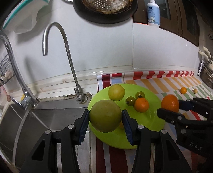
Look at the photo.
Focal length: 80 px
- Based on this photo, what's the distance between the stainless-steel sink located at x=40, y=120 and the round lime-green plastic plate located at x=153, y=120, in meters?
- roughly 0.391 meters
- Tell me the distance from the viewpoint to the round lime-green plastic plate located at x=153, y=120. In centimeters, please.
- roughly 17.7 centimeters
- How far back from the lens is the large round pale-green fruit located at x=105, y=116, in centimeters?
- roughly 9.7 centimeters
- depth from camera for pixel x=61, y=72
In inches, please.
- roughly 12.5 inches
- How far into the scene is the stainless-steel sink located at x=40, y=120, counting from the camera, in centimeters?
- roughly 23.3 centimeters
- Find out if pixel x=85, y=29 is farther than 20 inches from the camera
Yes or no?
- no
